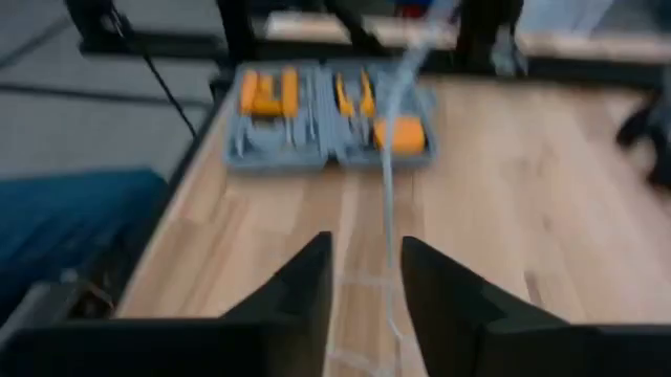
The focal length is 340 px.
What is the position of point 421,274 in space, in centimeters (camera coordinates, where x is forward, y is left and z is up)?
(8.5, -2.1, -2.1)

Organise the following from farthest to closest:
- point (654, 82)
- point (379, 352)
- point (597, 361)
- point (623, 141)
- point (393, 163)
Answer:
point (654, 82) > point (623, 141) > point (393, 163) > point (379, 352) > point (597, 361)

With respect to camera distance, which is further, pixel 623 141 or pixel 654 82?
pixel 654 82

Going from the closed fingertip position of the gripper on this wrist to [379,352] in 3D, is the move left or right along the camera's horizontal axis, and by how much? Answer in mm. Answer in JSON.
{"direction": "right", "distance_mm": 23}

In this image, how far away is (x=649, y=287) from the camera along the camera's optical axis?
0.306 m

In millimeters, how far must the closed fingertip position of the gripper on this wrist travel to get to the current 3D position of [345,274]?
211

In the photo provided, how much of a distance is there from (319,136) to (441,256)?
1.066 ft

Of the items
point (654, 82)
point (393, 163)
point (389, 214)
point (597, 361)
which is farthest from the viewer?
point (654, 82)

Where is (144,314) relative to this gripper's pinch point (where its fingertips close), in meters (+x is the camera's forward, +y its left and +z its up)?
(0.178, 0.175, -0.088)

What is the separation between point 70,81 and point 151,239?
6.598ft

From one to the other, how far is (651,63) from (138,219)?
814mm

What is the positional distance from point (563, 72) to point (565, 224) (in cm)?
28.7

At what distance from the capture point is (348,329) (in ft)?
0.920

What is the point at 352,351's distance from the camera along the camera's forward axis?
10.60 inches

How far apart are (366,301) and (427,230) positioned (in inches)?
3.87

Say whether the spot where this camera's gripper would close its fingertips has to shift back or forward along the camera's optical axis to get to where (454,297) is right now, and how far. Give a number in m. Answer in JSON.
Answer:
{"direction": "back", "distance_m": 0.041}

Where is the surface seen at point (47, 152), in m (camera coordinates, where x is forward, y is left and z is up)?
(1.453, 1.252, 0.165)

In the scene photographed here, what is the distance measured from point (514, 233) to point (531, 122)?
19.7 centimetres

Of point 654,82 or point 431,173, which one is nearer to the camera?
point 431,173

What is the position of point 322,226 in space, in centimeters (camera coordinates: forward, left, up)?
(34.6, 1.5, -3.7)

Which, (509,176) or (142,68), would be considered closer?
(509,176)

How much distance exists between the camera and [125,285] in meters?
0.303

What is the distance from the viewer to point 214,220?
0.350 metres

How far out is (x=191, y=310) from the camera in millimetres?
289

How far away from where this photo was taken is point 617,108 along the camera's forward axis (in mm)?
478

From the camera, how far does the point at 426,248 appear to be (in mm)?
94

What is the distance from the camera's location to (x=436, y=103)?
0.483m
